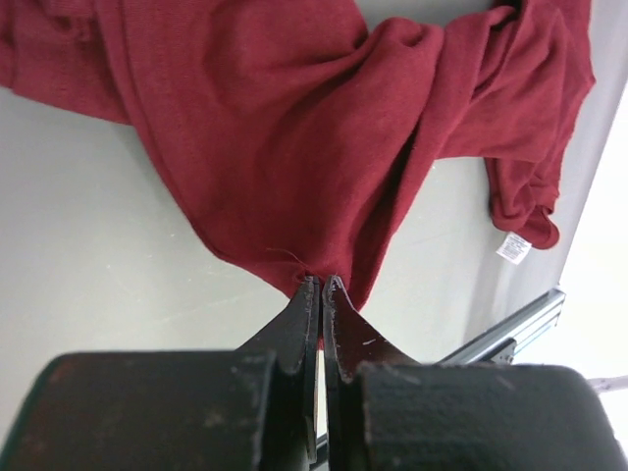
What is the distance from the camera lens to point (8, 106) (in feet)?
0.486

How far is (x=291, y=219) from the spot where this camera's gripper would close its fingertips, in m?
0.069

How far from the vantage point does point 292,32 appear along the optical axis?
0.198 metres

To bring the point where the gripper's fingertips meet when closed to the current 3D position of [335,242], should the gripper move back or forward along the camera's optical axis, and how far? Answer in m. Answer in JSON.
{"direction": "forward", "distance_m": 0.051}

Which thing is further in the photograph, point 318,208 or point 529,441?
point 318,208

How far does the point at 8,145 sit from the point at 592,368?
939 mm

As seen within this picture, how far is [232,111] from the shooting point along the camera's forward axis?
199 mm

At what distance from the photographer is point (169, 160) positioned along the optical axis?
18.5 centimetres

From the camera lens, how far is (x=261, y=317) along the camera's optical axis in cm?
26.9

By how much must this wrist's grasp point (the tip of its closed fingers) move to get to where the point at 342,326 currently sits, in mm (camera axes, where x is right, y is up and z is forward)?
(5, -3, -56)

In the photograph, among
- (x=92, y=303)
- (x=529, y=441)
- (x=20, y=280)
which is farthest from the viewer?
(x=92, y=303)

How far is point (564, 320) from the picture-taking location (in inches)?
30.13

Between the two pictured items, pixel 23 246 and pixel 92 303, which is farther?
pixel 92 303

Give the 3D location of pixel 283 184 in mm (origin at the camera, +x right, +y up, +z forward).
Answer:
(-20, 29, 214)

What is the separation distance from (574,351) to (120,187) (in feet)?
2.899

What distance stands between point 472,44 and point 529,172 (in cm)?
20.4

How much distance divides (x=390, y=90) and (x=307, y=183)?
0.065 metres

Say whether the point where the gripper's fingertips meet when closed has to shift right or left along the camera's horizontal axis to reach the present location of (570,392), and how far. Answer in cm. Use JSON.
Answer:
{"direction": "right", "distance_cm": 2.0}

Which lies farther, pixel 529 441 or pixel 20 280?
pixel 20 280

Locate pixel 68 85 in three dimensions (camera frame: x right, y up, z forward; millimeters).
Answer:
(-103, 62, 156)

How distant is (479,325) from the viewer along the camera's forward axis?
52.8 cm

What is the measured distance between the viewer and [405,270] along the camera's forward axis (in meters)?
0.364

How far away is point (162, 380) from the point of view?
0.033 metres

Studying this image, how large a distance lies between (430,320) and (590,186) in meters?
0.426

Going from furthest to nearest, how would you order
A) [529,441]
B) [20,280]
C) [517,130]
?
1. [517,130]
2. [20,280]
3. [529,441]

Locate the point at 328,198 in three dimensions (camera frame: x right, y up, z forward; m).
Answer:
(0.005, 0.020, 0.200)

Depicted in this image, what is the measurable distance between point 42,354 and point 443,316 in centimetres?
38.4
